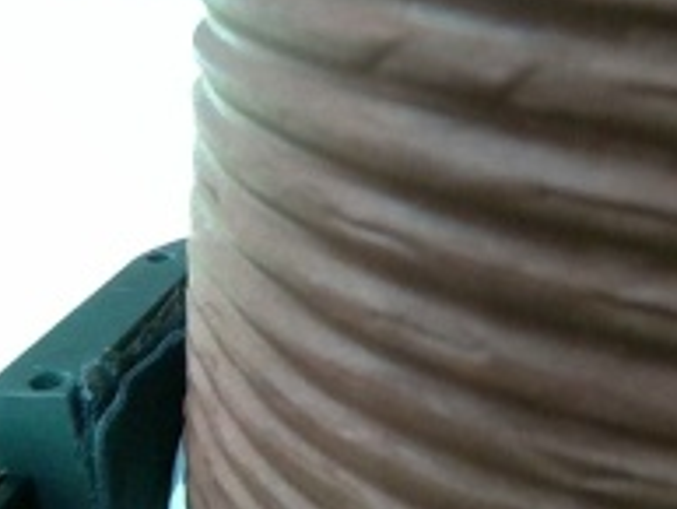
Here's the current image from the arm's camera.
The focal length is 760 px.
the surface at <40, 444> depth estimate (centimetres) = 7.3
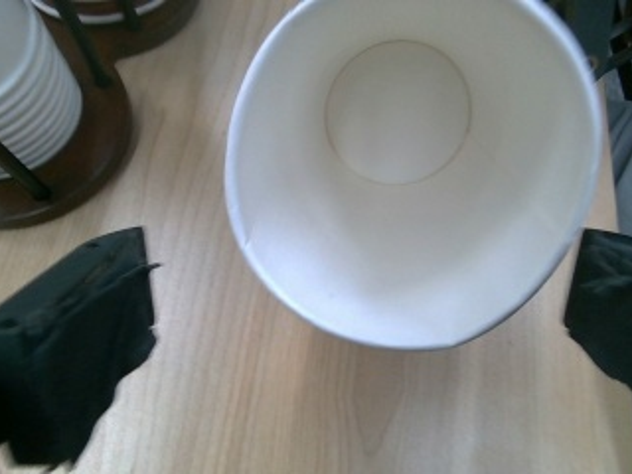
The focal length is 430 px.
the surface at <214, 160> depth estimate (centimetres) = 21.9
